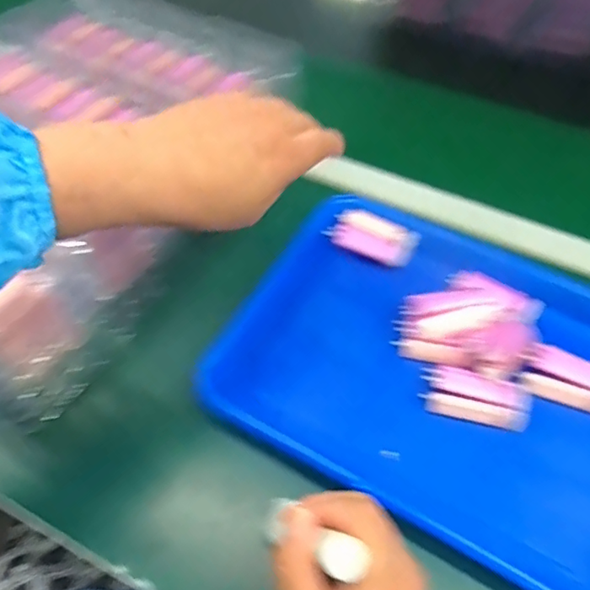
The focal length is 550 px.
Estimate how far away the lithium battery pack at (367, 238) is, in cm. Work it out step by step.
Edge pixels: (335, 222), (412, 252)
Physical size ≈ 7.6 cm
Size in pixels = √((412 - 335)² + (252 - 222)²) = 83 px
Distance from the camera = focal length · physical size / size in pixels = 550 · 7.6 / 83 = 50.4 cm
